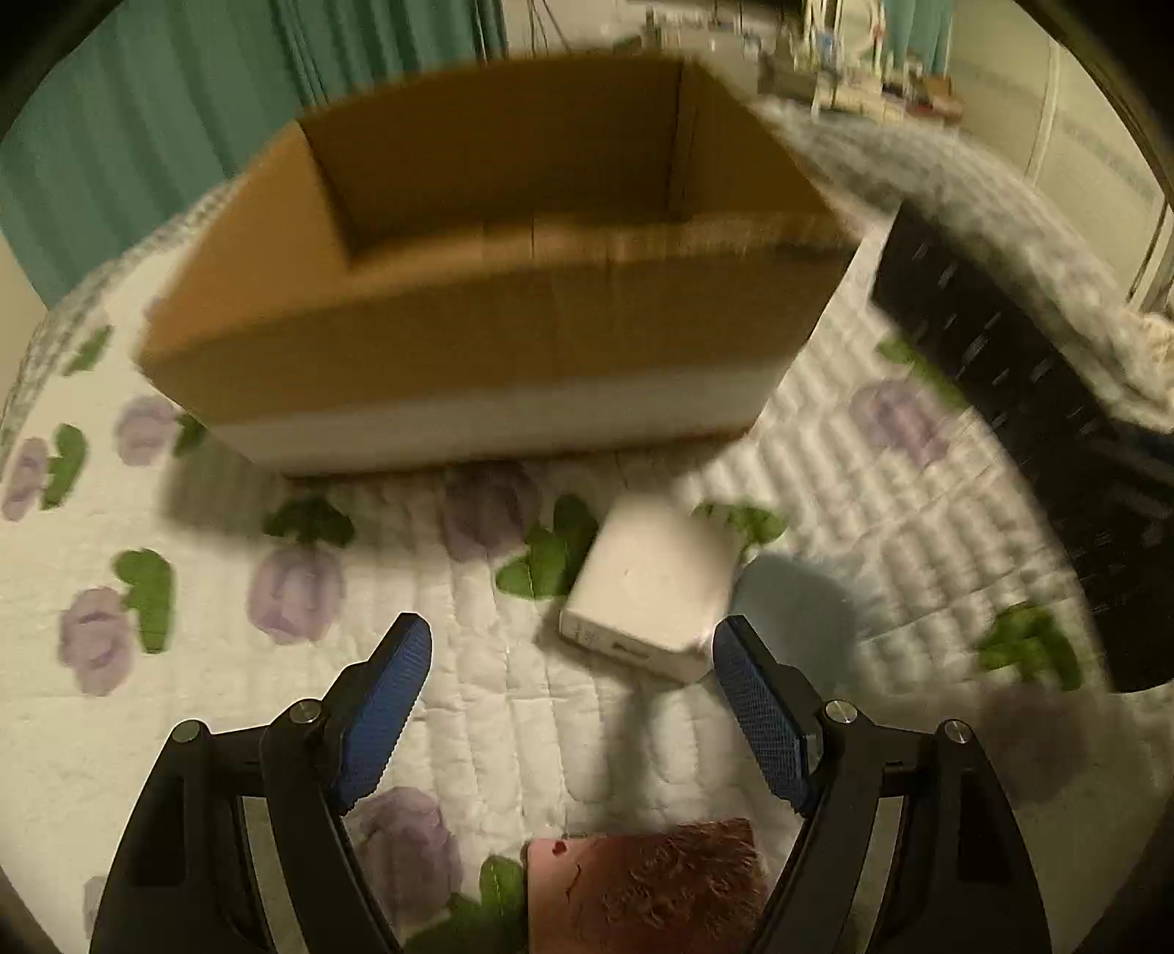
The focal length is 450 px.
**How far should the jaws open to grab the white flat box at (654, 595)? Tell me briefly.**
Looks like 48 mm.

**Is it the white flat box at (654, 595) or the open cardboard box at (470, 323) that's closer to the camera? Answer in a sentence.**
It looks like the open cardboard box is nearer.

**how far the white flat box at (654, 595) from the open cardboard box at (470, 323)
Tell me briefly.**
Around 93 mm.

